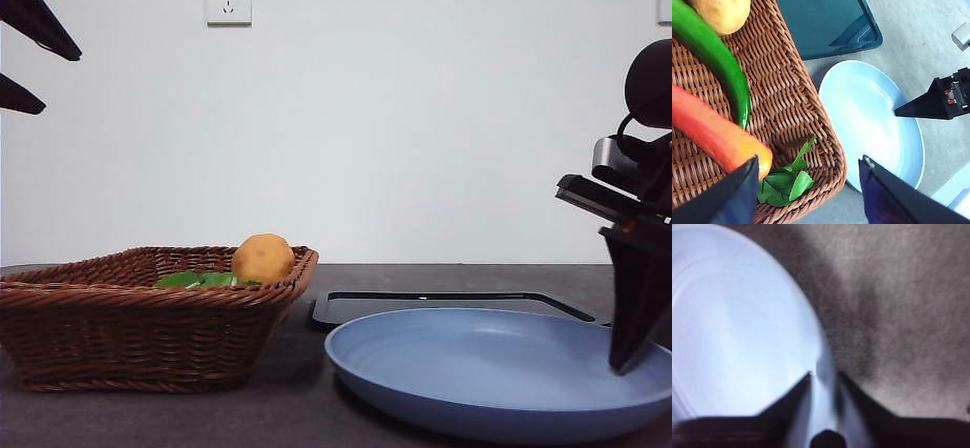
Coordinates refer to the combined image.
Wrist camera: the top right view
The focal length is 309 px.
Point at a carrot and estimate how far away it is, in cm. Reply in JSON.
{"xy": [699, 122], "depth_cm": 26.0}
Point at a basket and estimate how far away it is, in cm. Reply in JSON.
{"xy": [792, 96], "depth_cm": 32.8}
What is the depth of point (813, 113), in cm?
32.0
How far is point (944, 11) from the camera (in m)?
0.82
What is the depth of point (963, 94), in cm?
40.7
